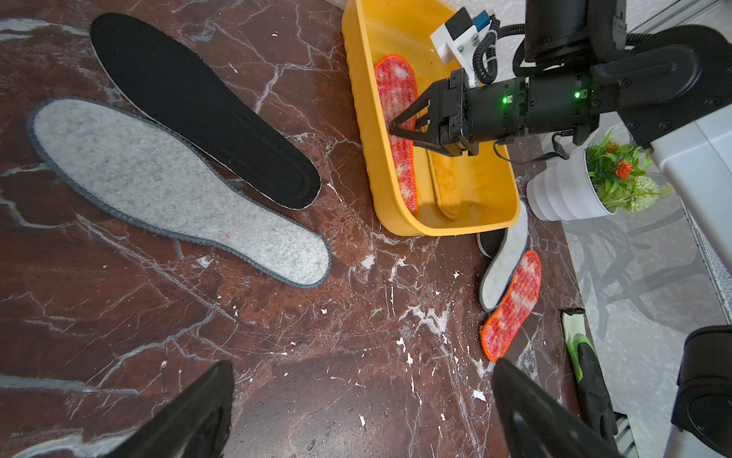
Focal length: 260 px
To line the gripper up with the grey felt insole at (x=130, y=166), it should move one hundred ninety-four millimetres left and thirty-five millimetres up.
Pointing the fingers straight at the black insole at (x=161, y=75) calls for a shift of one hundred ninety millimetres left and ninety-nine millimetres up.
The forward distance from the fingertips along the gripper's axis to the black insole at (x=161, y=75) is two hundred twelve millimetres.
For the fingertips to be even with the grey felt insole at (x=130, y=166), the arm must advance one hundred forty-nine millimetres.
